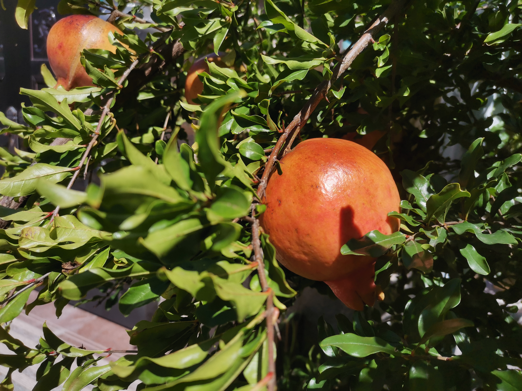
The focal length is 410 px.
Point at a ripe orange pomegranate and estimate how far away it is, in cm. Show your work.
Location: (330, 213)
Edge pixels: (322, 138), (347, 305)
Span in the image = √((347 - 322)² + (305 - 138)²) = 169 px
Actual span ≈ 10.1 cm
Depth = focal length · actual span / span in the image = 410 · 10.1 / 169 = 24.5 cm
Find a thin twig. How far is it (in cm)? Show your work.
Location: (96, 135)
Edge pixels: (49, 224), (137, 58)
Span in the image = √((137 - 49)² + (224 - 58)²) = 188 px
Actual span ≈ 14.4 cm
Depth = focal length · actual span / span in the image = 410 · 14.4 / 188 = 31.4 cm
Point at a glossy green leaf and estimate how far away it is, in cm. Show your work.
Location: (358, 344)
Edge pixels: (321, 341), (394, 349)
Span in the image = √((394 - 321)² + (349 - 341)²) = 73 px
Actual span ≈ 4.4 cm
Depth = focal length · actual span / span in the image = 410 · 4.4 / 73 = 24.7 cm
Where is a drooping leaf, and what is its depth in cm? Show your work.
Location: (373, 244)
Edge pixels: (341, 250), (405, 237)
Span in the image = √((405 - 341)² + (250 - 237)²) = 65 px
Actual span ≈ 3.8 cm
Depth = focal length · actual span / span in the image = 410 · 3.8 / 65 = 24.0 cm
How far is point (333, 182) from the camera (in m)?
0.241
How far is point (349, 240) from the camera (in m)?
0.242
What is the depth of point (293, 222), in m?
0.240
